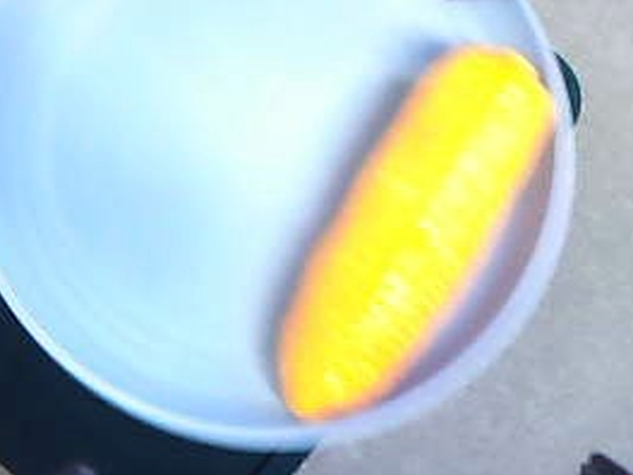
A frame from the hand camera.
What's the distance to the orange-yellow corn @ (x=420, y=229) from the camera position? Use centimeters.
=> 37.0cm
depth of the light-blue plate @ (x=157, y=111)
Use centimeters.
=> 40.1cm
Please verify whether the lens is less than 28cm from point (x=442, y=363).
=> no
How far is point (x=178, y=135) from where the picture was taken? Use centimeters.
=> 40.0cm
